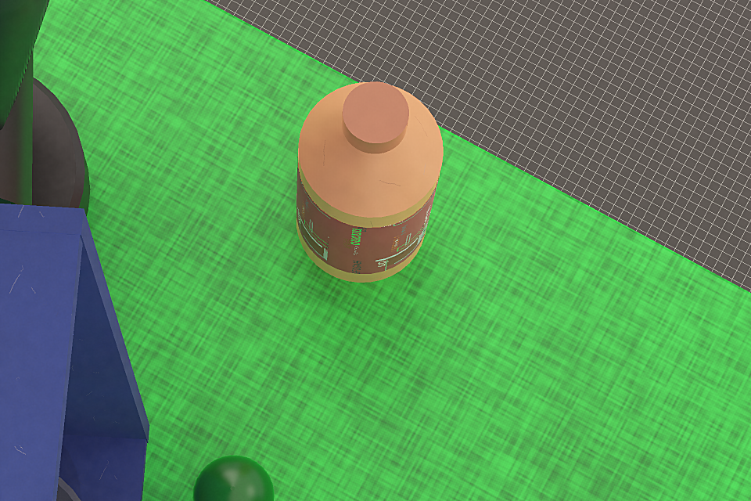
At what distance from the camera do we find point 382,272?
36.66 inches

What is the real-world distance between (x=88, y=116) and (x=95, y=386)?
211mm

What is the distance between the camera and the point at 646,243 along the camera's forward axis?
0.958 meters

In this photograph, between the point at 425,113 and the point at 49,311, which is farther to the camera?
the point at 425,113

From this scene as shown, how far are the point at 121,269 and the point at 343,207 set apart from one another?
153 mm

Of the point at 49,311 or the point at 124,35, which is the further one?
the point at 124,35

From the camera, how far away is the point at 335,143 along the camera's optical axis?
83.3 centimetres

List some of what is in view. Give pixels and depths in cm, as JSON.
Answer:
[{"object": "bottle", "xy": [366, 180], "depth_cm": 83.4}]

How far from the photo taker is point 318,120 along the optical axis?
33.43 inches

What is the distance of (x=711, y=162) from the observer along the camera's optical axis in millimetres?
1637

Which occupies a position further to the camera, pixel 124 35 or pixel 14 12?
pixel 124 35

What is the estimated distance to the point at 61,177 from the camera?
916mm

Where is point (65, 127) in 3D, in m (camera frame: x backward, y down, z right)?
(-0.924, -0.063, -0.158)

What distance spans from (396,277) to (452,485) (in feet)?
0.370

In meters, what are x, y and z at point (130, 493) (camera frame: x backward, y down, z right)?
(-0.894, 0.120, -0.121)

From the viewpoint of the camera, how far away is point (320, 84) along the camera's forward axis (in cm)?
97.7

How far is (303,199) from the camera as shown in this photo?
880 millimetres
